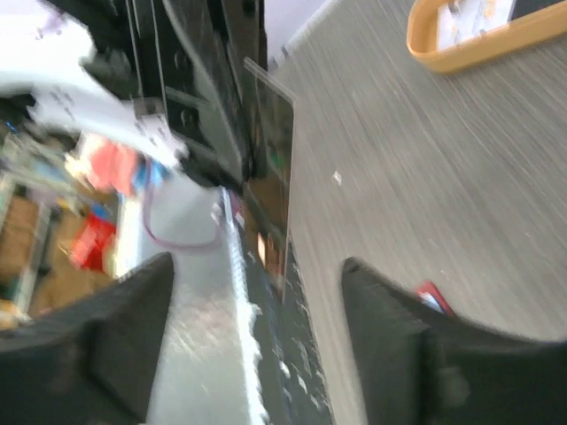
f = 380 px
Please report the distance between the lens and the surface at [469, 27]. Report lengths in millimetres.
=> Roughly 426mm.
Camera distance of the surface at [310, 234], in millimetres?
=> Approximately 520mm.
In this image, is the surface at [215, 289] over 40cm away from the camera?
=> Yes.
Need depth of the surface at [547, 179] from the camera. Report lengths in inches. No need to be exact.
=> I'd estimate 13in.
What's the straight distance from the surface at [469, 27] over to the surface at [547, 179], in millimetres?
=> roughly 195mm
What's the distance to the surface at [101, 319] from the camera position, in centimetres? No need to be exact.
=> Roughly 8cm.
